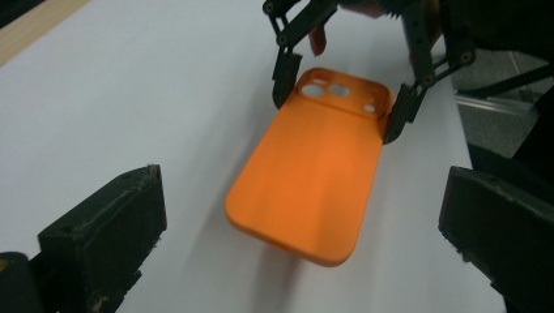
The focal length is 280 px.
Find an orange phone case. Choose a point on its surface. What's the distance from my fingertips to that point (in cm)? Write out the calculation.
Where the fingertips would meet: pixel (301, 175), depth ≈ 11.4 cm
Orange phone case: pixel (298, 194), depth ≈ 16.3 cm
Forward = object depth − fingertip depth = 16.3 − 11.4 = 4.9 cm
Right of the fingertips ≈ 0.3 cm
Down from the fingertips ≈ 1.4 cm
Distance = √(forward² + right² + down²) = √(4.9² + 0.3² + 1.4²) = 5.1 cm
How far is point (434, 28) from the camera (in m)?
0.173
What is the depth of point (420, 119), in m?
0.297
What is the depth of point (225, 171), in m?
0.246
